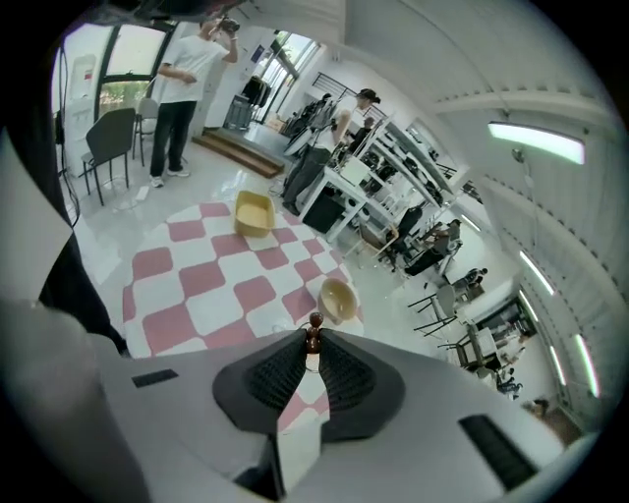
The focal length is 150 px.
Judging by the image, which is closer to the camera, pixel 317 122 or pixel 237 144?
pixel 317 122

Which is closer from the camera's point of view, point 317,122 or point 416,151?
point 317,122

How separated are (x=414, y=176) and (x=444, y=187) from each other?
3.340 ft

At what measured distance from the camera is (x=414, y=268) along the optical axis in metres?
2.863

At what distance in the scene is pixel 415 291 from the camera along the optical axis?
8.656ft

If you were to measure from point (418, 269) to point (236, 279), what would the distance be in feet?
11.346

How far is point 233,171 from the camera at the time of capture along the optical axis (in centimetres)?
195.9

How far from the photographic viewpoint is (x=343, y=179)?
162.5 centimetres

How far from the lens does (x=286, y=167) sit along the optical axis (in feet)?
9.602

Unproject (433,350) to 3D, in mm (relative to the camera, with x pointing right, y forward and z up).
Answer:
(1912, 1751, -1567)

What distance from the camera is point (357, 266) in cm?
210.2

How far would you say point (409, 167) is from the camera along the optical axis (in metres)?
2.125

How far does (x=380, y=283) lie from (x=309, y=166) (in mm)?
1939

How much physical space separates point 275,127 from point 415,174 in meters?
3.538

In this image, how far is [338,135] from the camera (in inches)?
58.63

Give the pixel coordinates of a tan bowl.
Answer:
(336, 300)

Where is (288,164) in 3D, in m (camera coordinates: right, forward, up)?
(-0.599, 2.993, 1.981)

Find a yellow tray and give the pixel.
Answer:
(254,212)

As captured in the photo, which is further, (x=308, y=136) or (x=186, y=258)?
(x=308, y=136)
